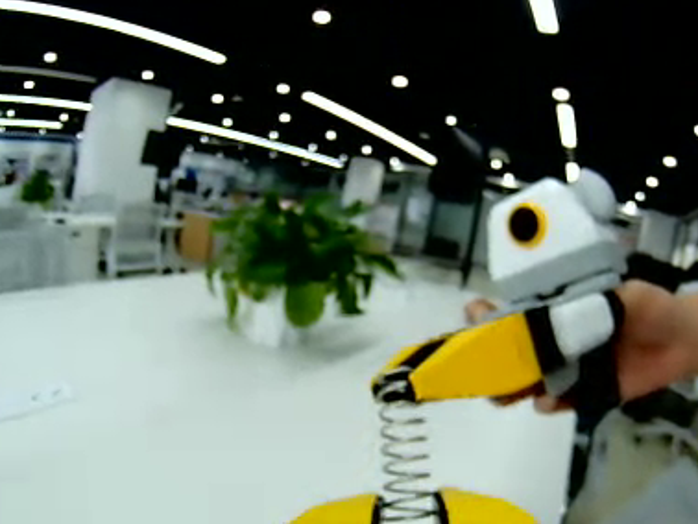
What's the distance from my viewpoint to the spot at pixel [545, 417]?
(1) 131 millimetres
(2) 559 millimetres
(3) 270 millimetres
2
i need the depth for the spot at pixel [161, 469]
(1) 691 millimetres
(2) 331 millimetres
2
Give me the depth of the spot at pixel [529, 272].
(1) 210 millimetres
(2) 312 millimetres
1
Now find how far the spot at pixel [205, 174] is from the spot at pixel [529, 272].
(1) 9814 millimetres
(2) 6360 millimetres
2
Find the distance between the spot at pixel [242, 451] and the camera.
(1) 122 millimetres
(2) 396 millimetres
(3) 219 millimetres
2
Range to the spot at pixel [344, 515]?
(1) 51 millimetres
(2) 82 millimetres
2
How far is the spot at pixel [102, 475] from me, looking through this camera?
(1) 295 millimetres
(2) 135 millimetres
1
So how far away from us is the spot at pixel [205, 174] in this picture?
(1) 3641 millimetres
(2) 9614 millimetres
(3) 2241 millimetres
(4) 5917 millimetres
4
